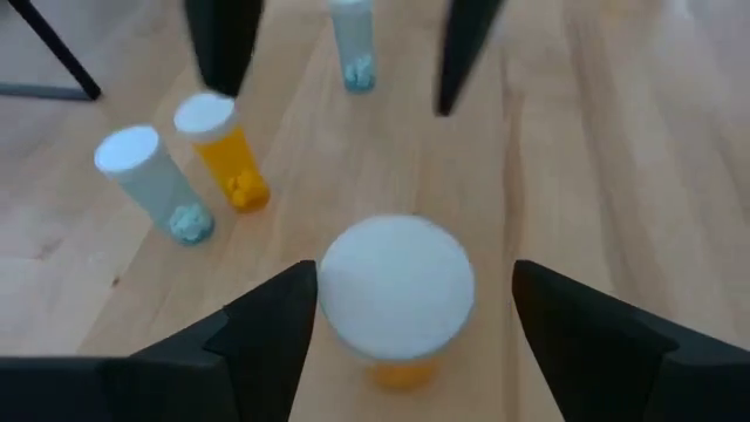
Operator: Is the small orange bottle located at 206,123 less than 0.047 m from where the fingers end?
Robot: No.
